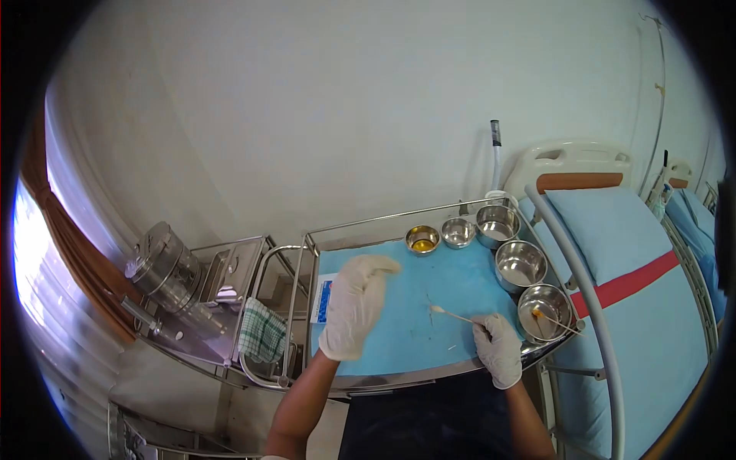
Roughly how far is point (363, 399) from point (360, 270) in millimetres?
500

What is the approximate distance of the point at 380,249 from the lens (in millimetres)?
586

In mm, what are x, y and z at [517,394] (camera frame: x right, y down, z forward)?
(240, 271, 271)

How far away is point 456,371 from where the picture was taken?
36.5 cm

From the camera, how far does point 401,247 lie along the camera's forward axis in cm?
57.8

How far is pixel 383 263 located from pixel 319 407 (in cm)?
24.6

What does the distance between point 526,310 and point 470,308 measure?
0.407 ft

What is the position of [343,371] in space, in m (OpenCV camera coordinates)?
(-0.061, 0.259, 0.385)

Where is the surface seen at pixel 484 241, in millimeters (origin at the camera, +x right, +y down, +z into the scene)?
(265, 20, 526)

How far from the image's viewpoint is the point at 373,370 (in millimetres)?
384

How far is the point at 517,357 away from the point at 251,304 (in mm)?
588

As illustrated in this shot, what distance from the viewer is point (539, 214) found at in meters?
0.572

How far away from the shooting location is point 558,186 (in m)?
0.730

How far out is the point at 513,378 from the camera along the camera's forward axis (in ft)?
0.954

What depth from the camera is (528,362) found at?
0.503 metres

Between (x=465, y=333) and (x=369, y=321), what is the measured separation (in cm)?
24.6

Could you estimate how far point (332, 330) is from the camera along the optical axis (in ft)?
0.915
